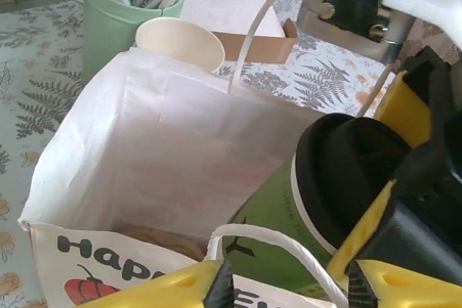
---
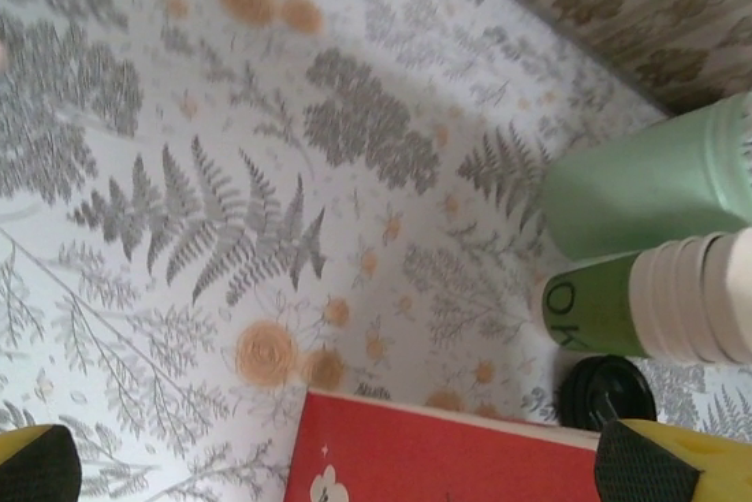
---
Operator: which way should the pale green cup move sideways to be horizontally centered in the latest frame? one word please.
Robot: Left
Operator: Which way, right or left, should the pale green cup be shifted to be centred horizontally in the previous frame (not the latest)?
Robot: Right
